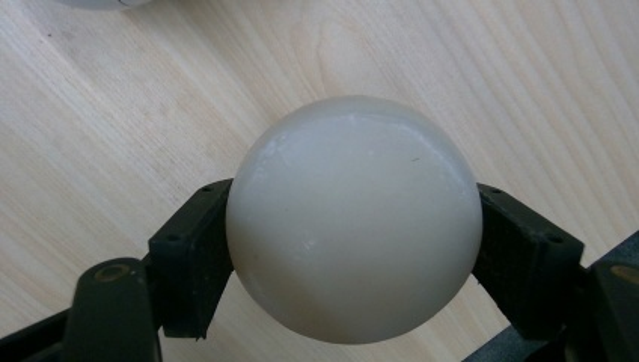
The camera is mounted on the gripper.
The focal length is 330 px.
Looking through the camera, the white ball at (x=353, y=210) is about 7.5 cm away.
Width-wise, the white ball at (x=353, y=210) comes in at 6.3 cm.
